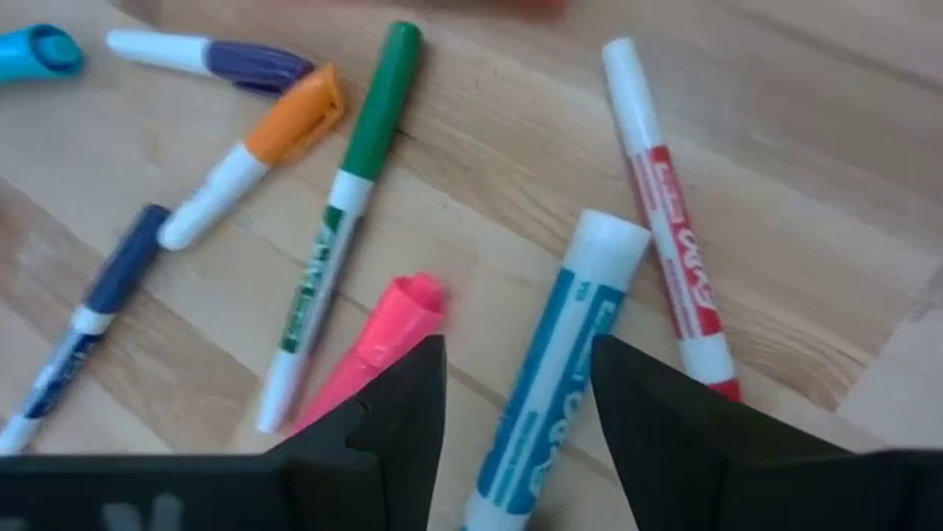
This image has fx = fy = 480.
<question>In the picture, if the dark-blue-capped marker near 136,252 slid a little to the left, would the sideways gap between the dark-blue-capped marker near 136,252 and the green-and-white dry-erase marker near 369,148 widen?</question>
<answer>Yes</answer>
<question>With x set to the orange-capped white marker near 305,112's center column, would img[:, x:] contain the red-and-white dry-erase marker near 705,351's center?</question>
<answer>Yes</answer>
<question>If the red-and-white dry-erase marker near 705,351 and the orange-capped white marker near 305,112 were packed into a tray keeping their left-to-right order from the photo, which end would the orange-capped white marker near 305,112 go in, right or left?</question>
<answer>Left</answer>
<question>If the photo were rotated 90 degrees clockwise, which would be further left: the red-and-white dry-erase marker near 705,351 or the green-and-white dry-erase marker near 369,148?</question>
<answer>The red-and-white dry-erase marker</answer>
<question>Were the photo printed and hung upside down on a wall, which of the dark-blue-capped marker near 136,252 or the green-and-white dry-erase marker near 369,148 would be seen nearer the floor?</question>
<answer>The green-and-white dry-erase marker</answer>
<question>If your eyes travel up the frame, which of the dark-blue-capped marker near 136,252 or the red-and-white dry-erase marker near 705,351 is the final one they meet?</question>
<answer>The dark-blue-capped marker</answer>
